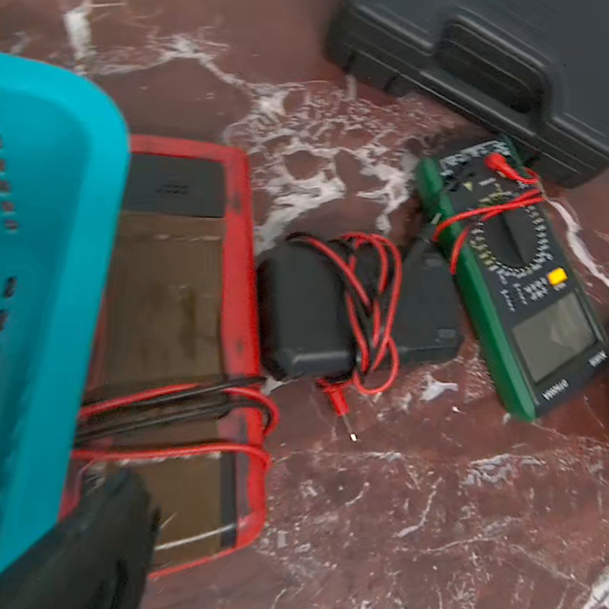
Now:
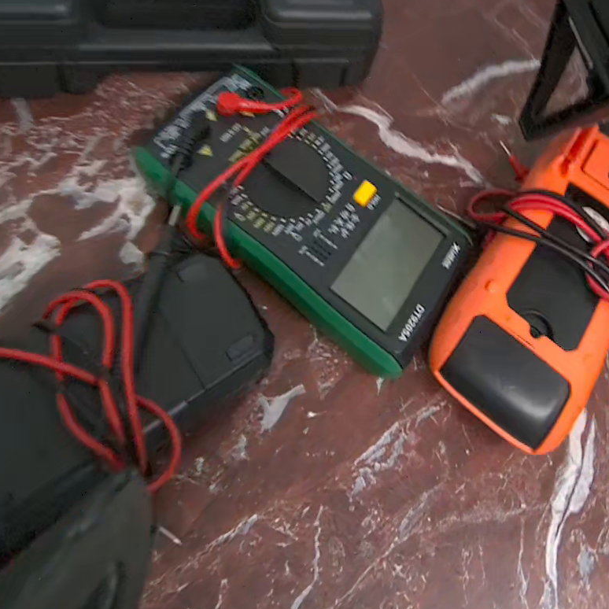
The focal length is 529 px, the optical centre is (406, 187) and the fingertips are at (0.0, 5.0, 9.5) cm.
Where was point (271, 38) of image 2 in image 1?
[538, 130]
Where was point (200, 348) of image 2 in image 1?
[421, 318]
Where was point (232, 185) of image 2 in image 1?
[477, 219]
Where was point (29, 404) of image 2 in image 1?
[327, 292]
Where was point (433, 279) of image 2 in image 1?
[580, 367]
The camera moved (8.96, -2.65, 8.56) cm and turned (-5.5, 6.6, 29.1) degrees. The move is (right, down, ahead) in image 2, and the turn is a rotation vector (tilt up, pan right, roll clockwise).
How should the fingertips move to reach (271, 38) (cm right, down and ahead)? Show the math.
In image 1: (538, 130)
Lens distortion: small
Corrected for the turn = (538, 130) rotated by (5.5, -6.6, -29.1) degrees = (423, 39)
Parallax in x = 423 − 271 = 152 px
Pixels from centre = 423 − 406 = 17 px
Depth = (focal length × move right − pixels from centre × move ahead) / parallax = (529 × 8.96 − 17 × 8.56) / 152 = (4739.84 − 145.52) / 152 = 4594.32 / 152 = 30.2 cm
Right of the camera ≈ -7.7 cm
Down from the camera ≈ -8.0 cm
From the fingertips = (right, down, depth) − fingertips = (-7.7, -8.0, 30.2) − (0.0, 5.0, 9.5) = (-7.7, -13.0, 20.7) cm
Is that point where the fingertips would close? no
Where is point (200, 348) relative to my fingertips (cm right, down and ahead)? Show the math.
In image 1: (421, 318)
Lens distortion: small
Corrected for the turn = (421, 318) rotated by (5.5, -6.6, -29.1) degrees = (411, 259)
Parallax in x = 411 − 200 = 211 px
Pixels from centre = 411 − 406 = 5 px
Depth = (focal length × move right − pixels from centre × move ahead) / parallax = (529 × 8.96 − 5 × 8.56) / 211 = (4739.84 − 42.8) / 211 = 4697.04 / 211 = 22.3 cm
Right of the camera ≈ -8.7 cm
Down from the camera ≈ 6.3 cm
From the fingertips = (right, down, depth) − fingertips = (-8.7, 6.3, 22.3) − (0.0, 5.0, 9.5) = (-8.7, 1.3, 12.8) cm
Is that point where the fingertips would close? no
